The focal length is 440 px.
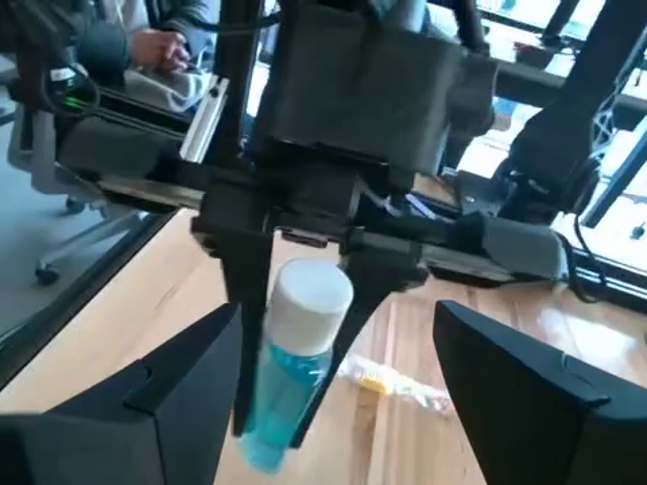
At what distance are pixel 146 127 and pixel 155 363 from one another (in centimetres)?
50.8

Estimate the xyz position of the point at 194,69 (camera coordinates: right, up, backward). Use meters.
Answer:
(-0.364, 0.489, -1.210)

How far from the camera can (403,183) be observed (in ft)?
0.481

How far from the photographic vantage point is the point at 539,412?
68 millimetres

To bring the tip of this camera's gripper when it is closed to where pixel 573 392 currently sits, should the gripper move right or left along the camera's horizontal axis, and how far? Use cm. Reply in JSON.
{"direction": "right", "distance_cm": 3.0}

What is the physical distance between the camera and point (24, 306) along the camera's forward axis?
124.1 cm

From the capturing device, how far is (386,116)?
114 mm

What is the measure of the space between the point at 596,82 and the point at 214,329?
17.69 inches

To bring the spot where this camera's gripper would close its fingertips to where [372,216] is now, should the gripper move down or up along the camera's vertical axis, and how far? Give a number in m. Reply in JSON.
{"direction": "up", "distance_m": 0.028}

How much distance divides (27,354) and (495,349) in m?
0.298

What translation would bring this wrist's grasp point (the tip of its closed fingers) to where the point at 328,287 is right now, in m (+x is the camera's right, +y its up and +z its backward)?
(-0.004, 0.005, -0.015)

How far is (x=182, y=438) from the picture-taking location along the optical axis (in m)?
0.066

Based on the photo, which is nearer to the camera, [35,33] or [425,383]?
[425,383]

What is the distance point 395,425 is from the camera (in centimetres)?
30.6

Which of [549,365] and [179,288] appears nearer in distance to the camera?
[549,365]

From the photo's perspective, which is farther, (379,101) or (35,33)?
(35,33)

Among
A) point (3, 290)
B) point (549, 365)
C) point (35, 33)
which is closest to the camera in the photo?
point (549, 365)

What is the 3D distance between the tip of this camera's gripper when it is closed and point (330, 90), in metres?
0.059

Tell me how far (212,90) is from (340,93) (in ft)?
1.246

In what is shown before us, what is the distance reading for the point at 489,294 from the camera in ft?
1.507

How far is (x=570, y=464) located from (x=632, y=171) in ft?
9.070

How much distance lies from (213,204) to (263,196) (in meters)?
0.017

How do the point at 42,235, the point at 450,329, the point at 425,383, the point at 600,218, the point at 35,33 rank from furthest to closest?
1. the point at 600,218
2. the point at 42,235
3. the point at 35,33
4. the point at 425,383
5. the point at 450,329

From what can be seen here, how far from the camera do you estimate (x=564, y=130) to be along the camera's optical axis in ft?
1.425

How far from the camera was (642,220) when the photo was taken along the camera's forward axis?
2.843 m

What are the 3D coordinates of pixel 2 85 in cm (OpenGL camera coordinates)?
(-179.6, 87.7, -232.4)

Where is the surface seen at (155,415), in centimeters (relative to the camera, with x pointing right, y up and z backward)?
(-2.2, -2.3, -5.7)
